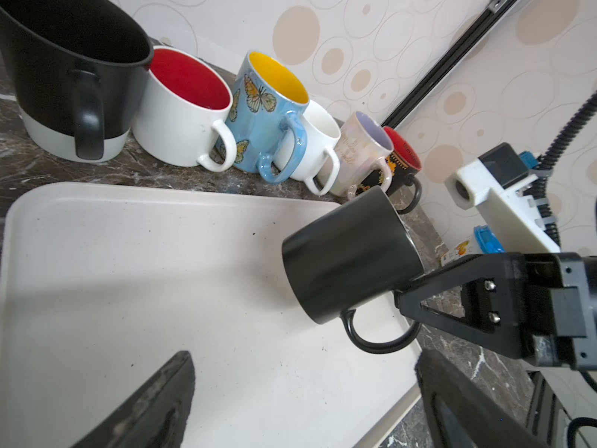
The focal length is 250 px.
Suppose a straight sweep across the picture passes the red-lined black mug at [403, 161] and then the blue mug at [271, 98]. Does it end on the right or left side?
left
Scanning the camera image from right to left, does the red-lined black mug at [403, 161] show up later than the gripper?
no
